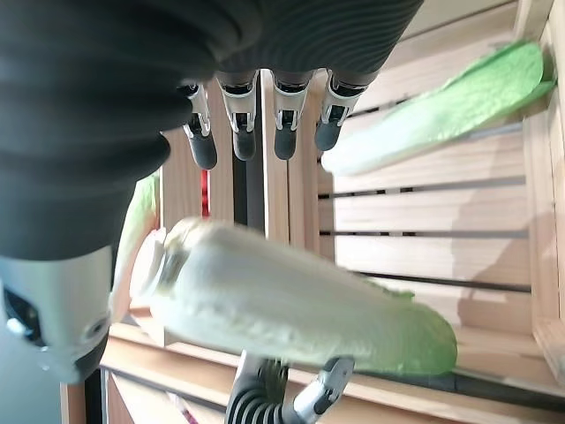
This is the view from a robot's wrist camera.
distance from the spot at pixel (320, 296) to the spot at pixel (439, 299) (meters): 0.380
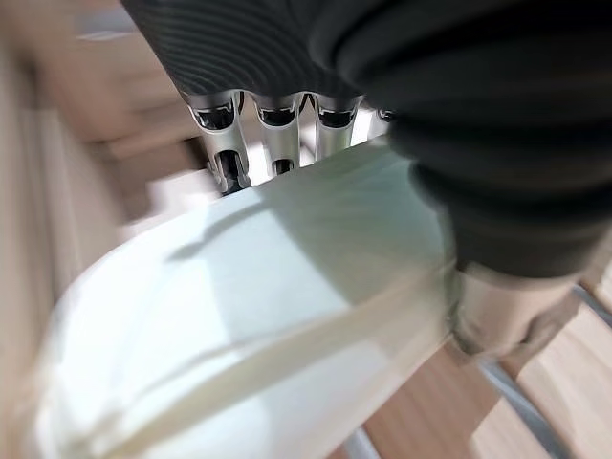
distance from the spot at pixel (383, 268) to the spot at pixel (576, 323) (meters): 0.157
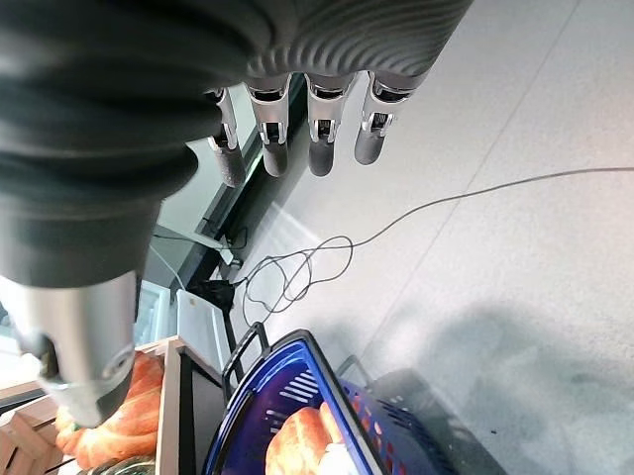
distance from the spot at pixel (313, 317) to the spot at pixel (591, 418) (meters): 0.778
